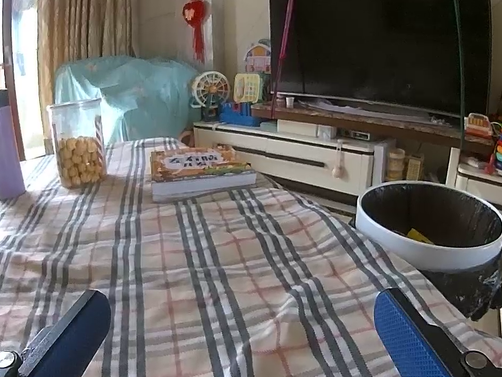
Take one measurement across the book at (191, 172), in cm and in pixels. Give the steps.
Real span ≈ 16.2 cm
Edge pixels: (151, 177), (250, 165)
Apparent span = √((250 - 151)² + (177 - 165)²) = 100 px
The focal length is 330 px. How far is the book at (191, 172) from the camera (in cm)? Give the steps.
Distance = focal length × real span / apparent span = 330 × 16.2 / 100 = 53.5 cm
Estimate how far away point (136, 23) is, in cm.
262.6
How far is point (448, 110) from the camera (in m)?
1.250
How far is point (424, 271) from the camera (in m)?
0.282
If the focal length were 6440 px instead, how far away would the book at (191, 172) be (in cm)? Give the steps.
Distance = focal length × real span / apparent span = 6440 × 16.2 / 100 = 1043.3 cm
